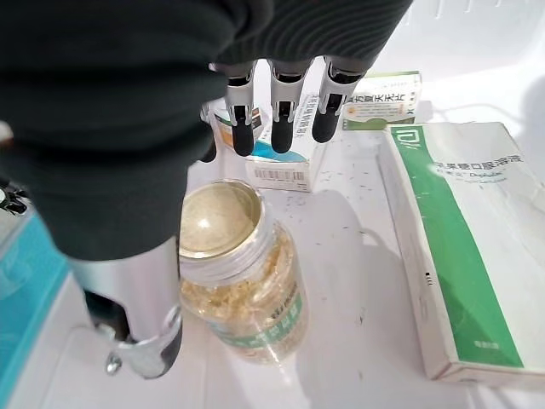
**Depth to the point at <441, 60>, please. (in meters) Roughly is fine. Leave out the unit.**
0.27

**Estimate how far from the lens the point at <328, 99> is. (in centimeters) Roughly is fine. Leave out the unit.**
13

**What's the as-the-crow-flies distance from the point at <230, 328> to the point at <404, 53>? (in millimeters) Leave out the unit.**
302

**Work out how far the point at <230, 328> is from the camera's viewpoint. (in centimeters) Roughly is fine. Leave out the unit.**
11

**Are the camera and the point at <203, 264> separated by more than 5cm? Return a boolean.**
True

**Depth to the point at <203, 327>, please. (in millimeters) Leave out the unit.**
159

